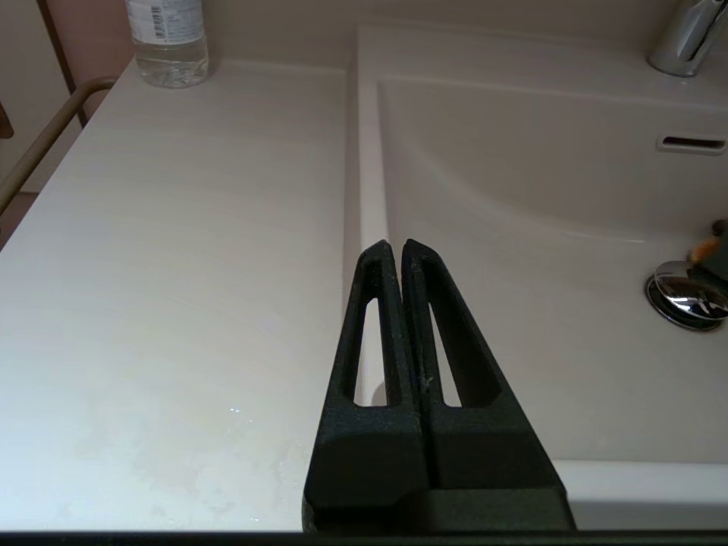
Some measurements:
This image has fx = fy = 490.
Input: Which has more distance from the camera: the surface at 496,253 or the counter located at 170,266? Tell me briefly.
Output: Farther: the surface at 496,253
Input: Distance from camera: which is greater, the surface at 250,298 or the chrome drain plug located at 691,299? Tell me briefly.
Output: the chrome drain plug located at 691,299
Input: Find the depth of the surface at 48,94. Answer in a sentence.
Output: The depth is 54.9 cm.
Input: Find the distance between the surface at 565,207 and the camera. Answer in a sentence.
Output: It's 47.9 cm away.
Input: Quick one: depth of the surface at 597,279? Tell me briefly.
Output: Roughly 44.7 cm.
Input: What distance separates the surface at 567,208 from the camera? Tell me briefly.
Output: Maybe 47.9 cm.
